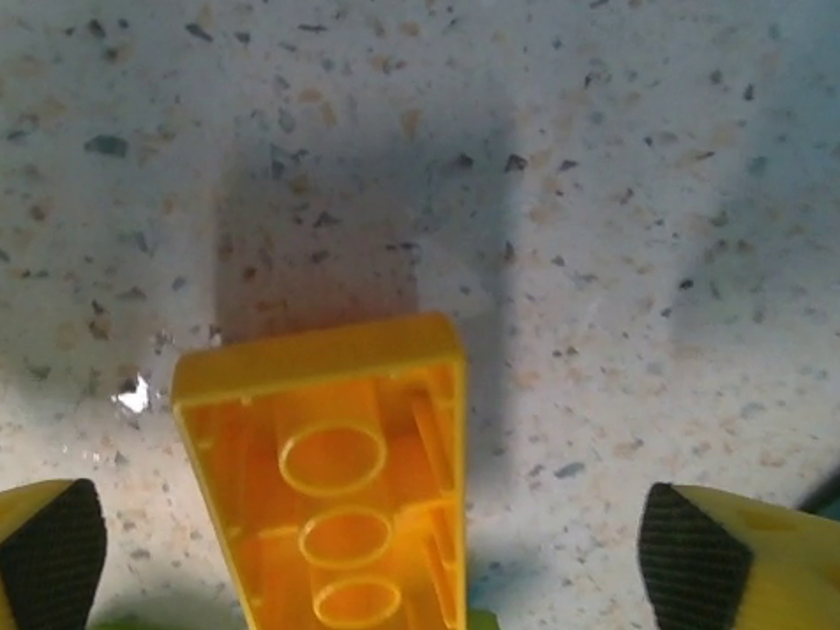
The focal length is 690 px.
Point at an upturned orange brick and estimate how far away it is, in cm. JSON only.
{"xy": [327, 496], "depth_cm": 8.8}
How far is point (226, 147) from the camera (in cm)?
8.1
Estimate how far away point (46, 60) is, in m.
0.072
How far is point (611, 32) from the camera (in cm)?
7.9
